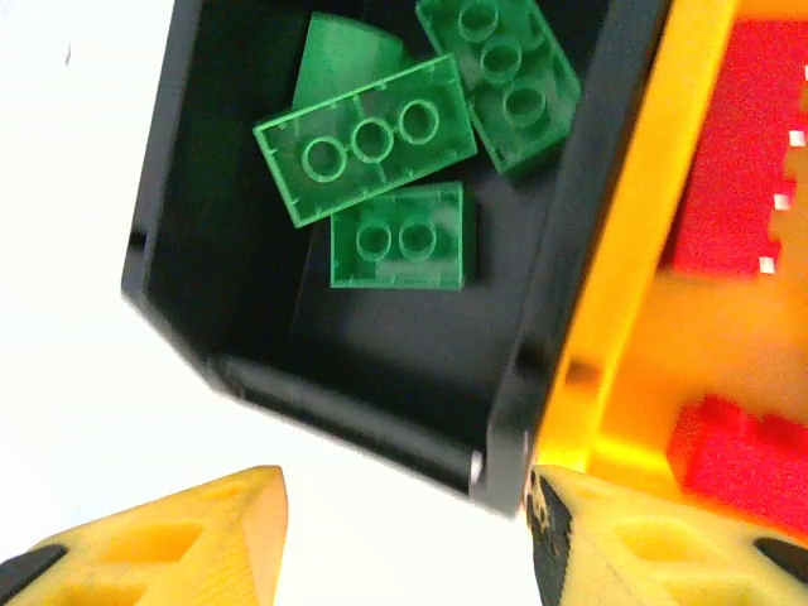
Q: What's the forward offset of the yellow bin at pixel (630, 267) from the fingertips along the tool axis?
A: 0.019 meters
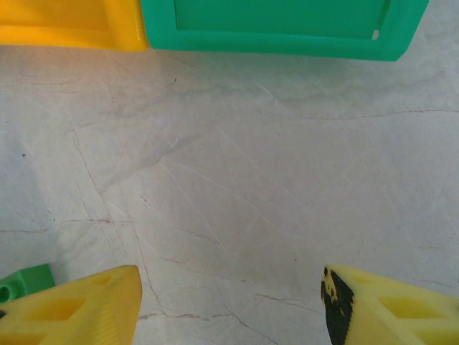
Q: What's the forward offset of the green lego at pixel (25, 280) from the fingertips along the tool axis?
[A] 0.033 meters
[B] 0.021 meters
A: A
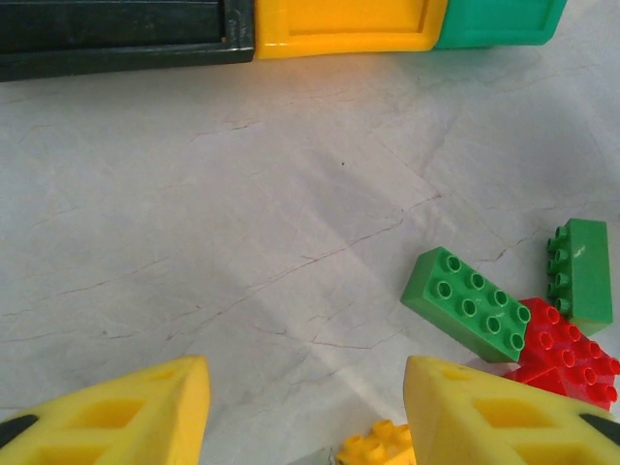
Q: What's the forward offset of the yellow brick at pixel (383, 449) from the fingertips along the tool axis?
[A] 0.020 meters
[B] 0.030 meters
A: B
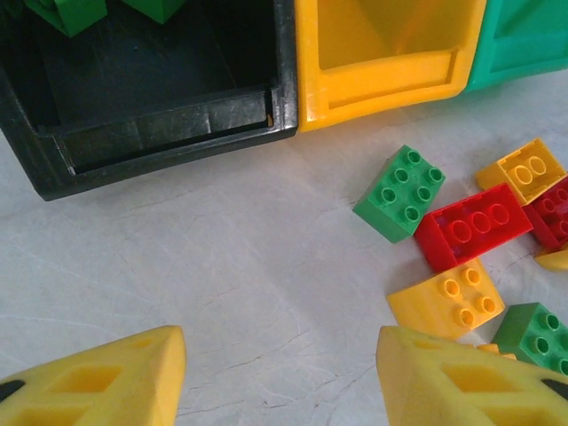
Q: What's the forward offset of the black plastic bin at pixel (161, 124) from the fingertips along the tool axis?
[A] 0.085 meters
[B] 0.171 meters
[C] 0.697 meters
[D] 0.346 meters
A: A
